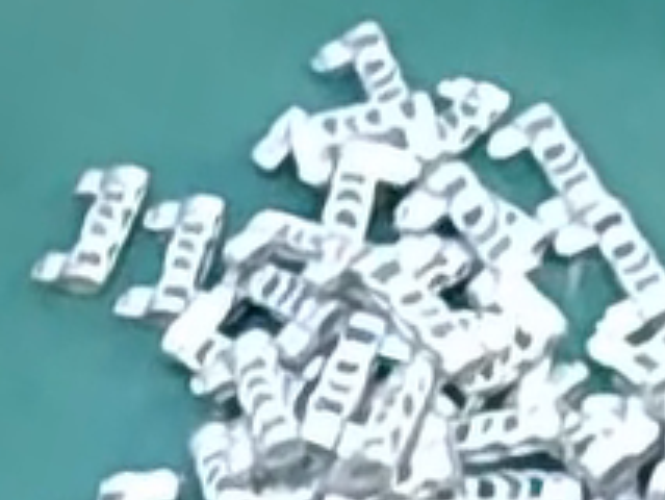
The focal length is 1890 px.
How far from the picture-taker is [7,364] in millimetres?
374

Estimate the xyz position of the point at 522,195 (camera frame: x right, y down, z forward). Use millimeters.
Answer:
(39, -11, 382)

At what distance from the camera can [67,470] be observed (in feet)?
1.16

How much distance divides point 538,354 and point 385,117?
6.7 centimetres

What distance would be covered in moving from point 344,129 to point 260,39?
48mm

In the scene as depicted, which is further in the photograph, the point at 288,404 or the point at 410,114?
the point at 410,114

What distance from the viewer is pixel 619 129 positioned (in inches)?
15.37

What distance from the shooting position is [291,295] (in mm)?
360

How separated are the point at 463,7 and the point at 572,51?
29 millimetres

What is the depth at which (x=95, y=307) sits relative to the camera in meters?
0.38

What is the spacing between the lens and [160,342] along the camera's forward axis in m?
0.36

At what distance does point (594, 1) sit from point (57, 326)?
140 millimetres

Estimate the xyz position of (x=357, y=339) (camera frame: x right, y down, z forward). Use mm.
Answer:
(5, 17, 351)

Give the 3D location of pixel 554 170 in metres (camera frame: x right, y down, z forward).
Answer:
(0.045, -0.016, 0.383)

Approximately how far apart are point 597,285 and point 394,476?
0.227 feet

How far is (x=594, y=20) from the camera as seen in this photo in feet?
1.36

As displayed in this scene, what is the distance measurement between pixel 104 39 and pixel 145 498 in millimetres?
129

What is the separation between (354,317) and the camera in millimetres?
353

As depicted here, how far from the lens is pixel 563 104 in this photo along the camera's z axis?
1.299ft
